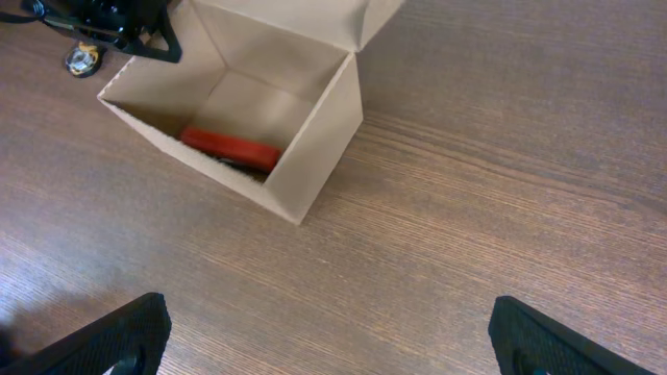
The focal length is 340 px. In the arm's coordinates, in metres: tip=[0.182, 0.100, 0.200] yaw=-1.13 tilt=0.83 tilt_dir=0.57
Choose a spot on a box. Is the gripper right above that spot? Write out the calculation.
Box: at (261, 84)
Spot straight below the gripper: (365, 321)
Error right in the image: about -0.116 m
Error up in the image: about 0.264 m
Image right, in the arm's axes = (cos(yaw), sin(yaw)) = (cos(-1.13), sin(-1.13)) = (0.427, -0.904)
Image up, in the arm's axes = (-sin(yaw), cos(yaw)) = (0.904, 0.427)
Move = error right * image right + error up * image up = -0.116 * (0.427, -0.904) + 0.264 * (0.904, 0.427) = (0.189, 0.218) m
Target = tip + move = (0.182, 0.100) + (0.189, 0.218) = (0.371, 0.318) m
Distance to move = sqrt(0.189^2 + 0.218^2) = 0.289 m
Lined up (within 0.02 m)? 0.289 >= 0.02, so no
